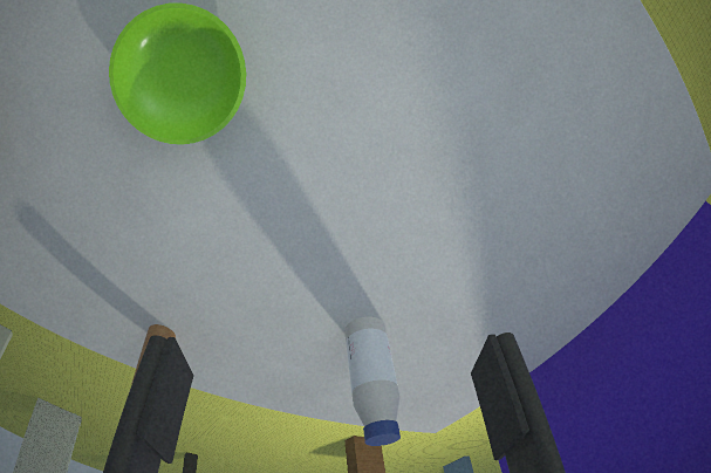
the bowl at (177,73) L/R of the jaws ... left
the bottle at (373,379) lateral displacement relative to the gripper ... right 3.5 cm
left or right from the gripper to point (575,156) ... right
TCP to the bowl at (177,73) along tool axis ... 16.2 cm
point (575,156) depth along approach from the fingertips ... 18.7 cm
